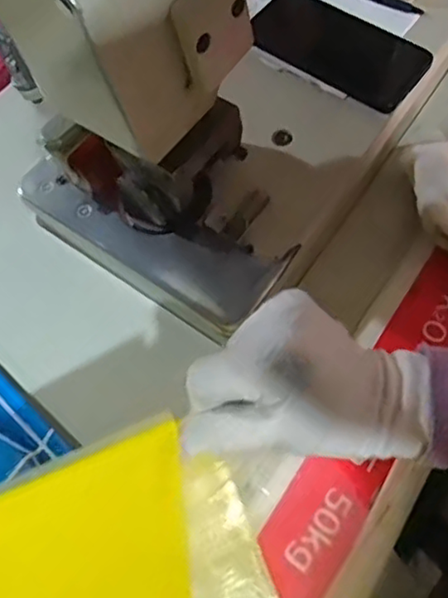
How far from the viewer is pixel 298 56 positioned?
24.97 inches

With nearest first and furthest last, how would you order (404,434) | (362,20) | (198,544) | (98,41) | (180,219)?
(98,41)
(404,434)
(198,544)
(180,219)
(362,20)

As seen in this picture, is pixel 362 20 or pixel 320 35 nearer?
pixel 362 20

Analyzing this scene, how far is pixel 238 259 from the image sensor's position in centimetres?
47.4

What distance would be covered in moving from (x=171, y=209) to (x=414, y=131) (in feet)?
0.852

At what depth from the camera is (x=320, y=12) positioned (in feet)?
1.849

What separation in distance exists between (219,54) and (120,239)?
19.7 centimetres

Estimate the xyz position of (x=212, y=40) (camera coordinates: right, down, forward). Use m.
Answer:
(-0.007, -0.147, 0.338)

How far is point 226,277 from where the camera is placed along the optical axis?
0.476 m

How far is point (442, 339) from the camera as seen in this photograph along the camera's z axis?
47.0 centimetres

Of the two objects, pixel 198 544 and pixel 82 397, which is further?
pixel 82 397

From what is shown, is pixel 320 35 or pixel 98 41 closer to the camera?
pixel 98 41

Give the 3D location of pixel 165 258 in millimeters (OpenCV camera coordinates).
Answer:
(-44, -32, 486)

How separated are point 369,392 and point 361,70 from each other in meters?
0.388

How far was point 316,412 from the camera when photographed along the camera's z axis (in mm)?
325

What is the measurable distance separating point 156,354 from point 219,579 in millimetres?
166

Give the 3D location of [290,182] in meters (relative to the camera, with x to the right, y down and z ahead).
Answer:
(0.053, -0.093, 0.489)

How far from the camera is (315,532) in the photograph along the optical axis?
44.2 cm

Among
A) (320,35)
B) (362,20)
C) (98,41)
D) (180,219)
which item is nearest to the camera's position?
(98,41)

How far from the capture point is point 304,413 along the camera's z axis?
32.6 cm

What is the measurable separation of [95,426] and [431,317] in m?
0.267

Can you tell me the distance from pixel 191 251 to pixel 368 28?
0.893ft

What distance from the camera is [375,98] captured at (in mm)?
614
